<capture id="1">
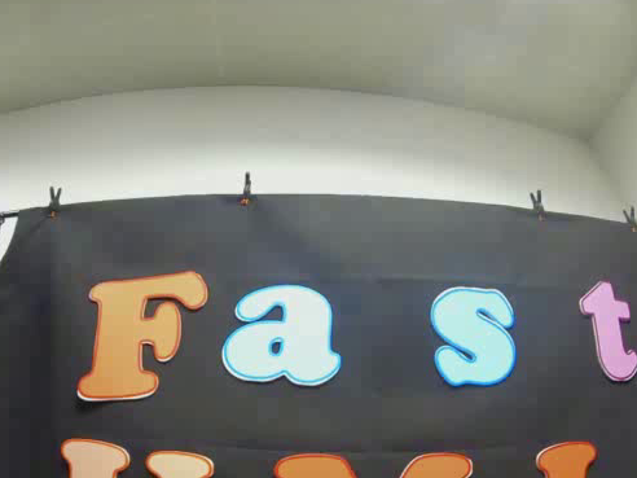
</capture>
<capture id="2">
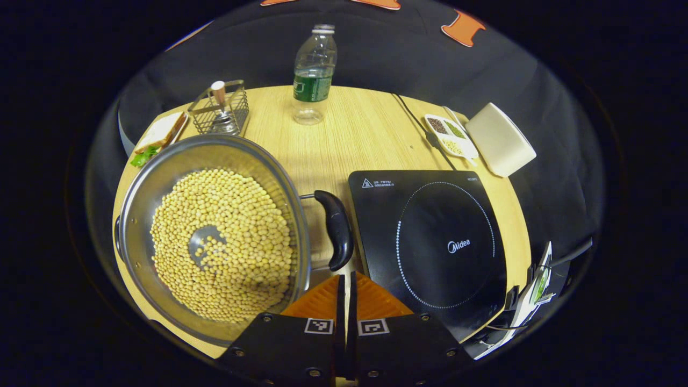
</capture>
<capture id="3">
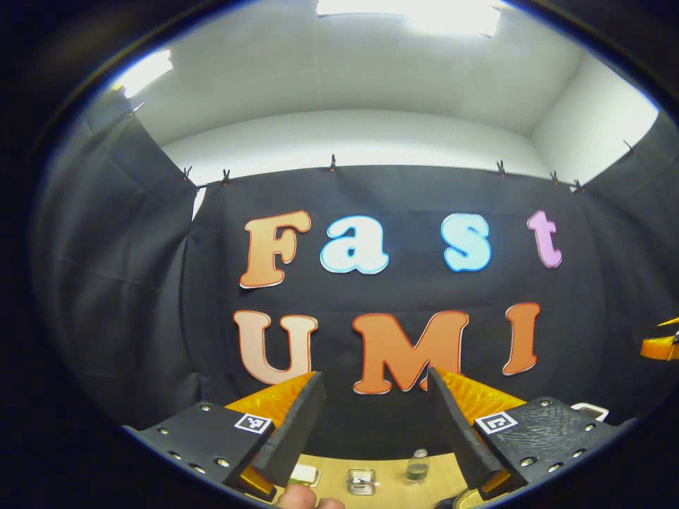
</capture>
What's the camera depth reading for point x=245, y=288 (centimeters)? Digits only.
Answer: 65.4
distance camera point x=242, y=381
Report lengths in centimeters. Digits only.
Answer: 54.3
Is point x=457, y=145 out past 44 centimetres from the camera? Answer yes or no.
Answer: Yes
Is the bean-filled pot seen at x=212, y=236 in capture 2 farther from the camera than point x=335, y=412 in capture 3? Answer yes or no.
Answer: No
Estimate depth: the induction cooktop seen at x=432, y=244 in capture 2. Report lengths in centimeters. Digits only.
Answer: 17.1
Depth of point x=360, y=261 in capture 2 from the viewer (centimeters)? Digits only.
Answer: 18.9
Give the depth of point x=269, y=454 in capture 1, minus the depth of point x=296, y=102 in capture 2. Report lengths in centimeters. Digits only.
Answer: 28.9
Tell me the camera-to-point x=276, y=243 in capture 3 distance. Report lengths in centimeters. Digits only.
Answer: 68.8
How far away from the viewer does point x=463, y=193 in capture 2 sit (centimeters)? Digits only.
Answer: 21.6
